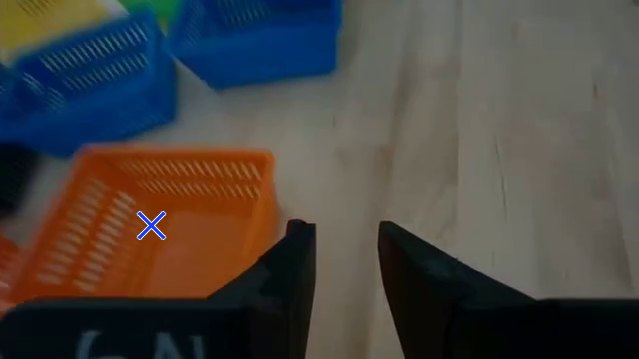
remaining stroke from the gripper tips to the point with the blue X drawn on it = 0.132 m.
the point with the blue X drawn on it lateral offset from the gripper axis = 0.147 m to the left.
